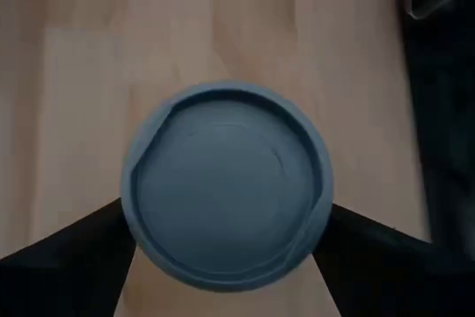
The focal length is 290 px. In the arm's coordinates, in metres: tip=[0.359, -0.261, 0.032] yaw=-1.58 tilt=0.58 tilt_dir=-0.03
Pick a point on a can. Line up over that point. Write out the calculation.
Can: at (224, 180)
Where the gripper would land: (227, 211)
Error right in the picture ≈ -0.003 m
Error up in the picture ≈ 0.008 m
Picture right, in the arm's axes = (cos(yaw), sin(yaw)) = (cos(-1.58), sin(-1.58)) = (-0.009, -1.000)
Picture up, in the arm's axes = (-sin(yaw), cos(yaw)) = (1.000, -0.009)
Move = error right × picture right + error up × picture up = -0.003 × (-0.009, -1.000) + 0.008 × (1.000, -0.009) = (0.008, 0.003) m
Target = tip + move = (0.359, -0.261) + (0.008, 0.003) = (0.367, -0.258) m
Distance to move = √(0.008² + 0.003²) = 0.009 m
Lined up before moving (within 0.02 m)? 0.009 < 0.02, so yes
